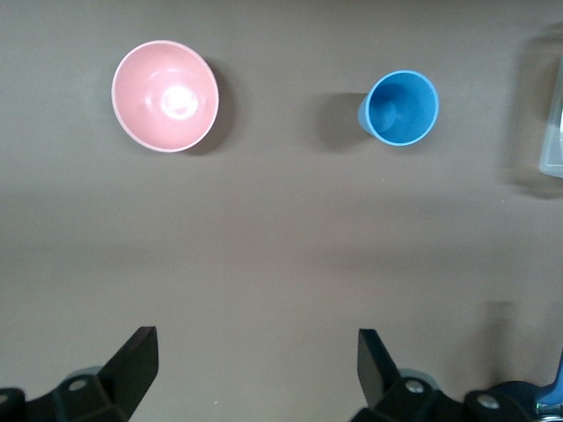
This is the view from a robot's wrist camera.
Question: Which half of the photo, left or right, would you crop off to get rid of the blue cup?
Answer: right

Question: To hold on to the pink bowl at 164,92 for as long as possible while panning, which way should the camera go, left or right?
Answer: left

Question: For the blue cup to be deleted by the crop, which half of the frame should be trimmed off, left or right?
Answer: right

